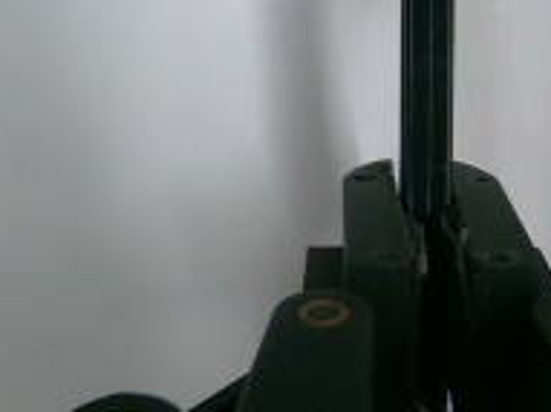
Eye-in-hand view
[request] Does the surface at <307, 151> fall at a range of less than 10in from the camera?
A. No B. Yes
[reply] B.
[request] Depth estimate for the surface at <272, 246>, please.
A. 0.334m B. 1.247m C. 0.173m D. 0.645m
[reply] C.
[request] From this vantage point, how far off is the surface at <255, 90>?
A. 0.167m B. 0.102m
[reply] A.
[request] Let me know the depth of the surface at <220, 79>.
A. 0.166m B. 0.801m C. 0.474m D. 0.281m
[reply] A.
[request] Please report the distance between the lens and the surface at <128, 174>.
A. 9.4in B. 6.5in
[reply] B.
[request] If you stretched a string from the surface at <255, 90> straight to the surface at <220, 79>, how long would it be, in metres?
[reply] 0.009m.
